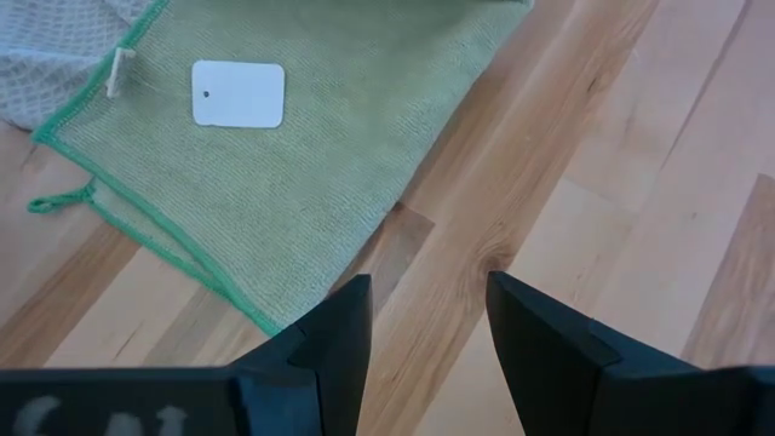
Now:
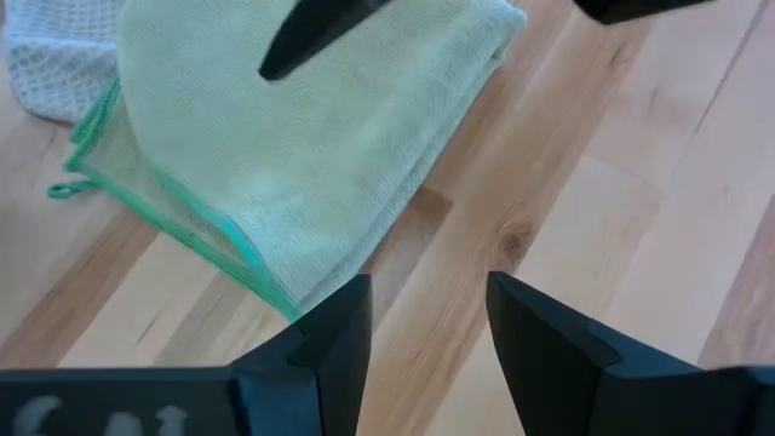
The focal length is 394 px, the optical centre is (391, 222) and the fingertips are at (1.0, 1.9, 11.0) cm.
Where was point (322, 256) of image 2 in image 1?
[303, 277]
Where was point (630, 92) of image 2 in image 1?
[605, 119]
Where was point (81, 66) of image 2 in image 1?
[65, 78]
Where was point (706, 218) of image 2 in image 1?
[677, 241]
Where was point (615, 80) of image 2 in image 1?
[591, 107]
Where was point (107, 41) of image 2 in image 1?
[92, 55]
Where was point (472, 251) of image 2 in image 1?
[453, 272]
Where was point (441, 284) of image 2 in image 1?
[421, 303]
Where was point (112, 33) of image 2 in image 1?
[98, 47]
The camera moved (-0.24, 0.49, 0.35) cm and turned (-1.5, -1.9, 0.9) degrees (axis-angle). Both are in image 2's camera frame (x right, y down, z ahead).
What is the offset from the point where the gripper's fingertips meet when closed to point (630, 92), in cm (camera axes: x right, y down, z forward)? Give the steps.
In image 1: (605, 119)
Lens distortion: small, but there's too little parallax to triangulate reliably
Estimated depth ≈ 21.3 cm
Right of the camera ≈ 13.1 cm
Down from the camera ≈ -7.1 cm
Offset = (right, down, depth) - fingertips = (13.1, -7.1, 21.3) - (1.0, 1.9, 11.0) = (12.1, -9.0, 10.3) cm
Between the fingers? no
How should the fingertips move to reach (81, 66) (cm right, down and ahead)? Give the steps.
In image 1: (65, 78)
Lens distortion: small
With the camera's turn undone = (65, 78) rotated by (1.5, 1.9, -0.9) degrees = (81, 75)
Parallax in y = 75 - 66 = 9 px, too small to triangulate
Estimated depth ≈ 23.4 cm
Right of the camera ≈ -18.7 cm
Down from the camera ≈ -9.4 cm
Offset = (right, down, depth) - fingertips = (-18.7, -9.4, 23.4) - (1.0, 1.9, 11.0) = (-19.7, -11.3, 12.4) cm
Between the fingers? no
